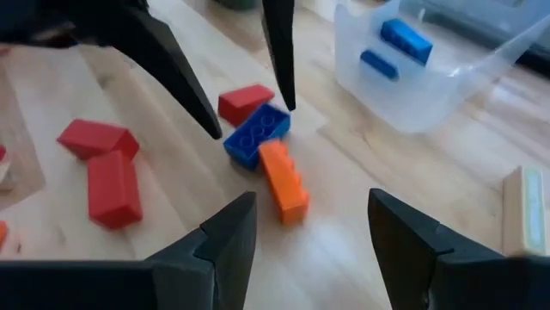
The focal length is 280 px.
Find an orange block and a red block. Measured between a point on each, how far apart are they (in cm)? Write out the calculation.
Orange block: pixel (290, 196), depth: about 21.4 cm
Red block: pixel (113, 195), depth: about 22.3 cm
Offset in the image plane: about 14.2 cm
Depth offset = 22.3 - 21.4 = 0.9 cm
Straight-line distance = sqrt(offset in the image plane^2 + depth offset^2) = sqrt(14.2^2 + 0.9^2) = 14.2 cm
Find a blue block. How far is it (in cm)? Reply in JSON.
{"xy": [266, 126], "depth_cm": 26.8}
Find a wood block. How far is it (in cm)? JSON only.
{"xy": [524, 226], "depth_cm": 20.8}
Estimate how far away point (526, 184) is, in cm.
22.4
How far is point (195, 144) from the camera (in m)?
0.286
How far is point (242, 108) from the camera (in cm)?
28.6
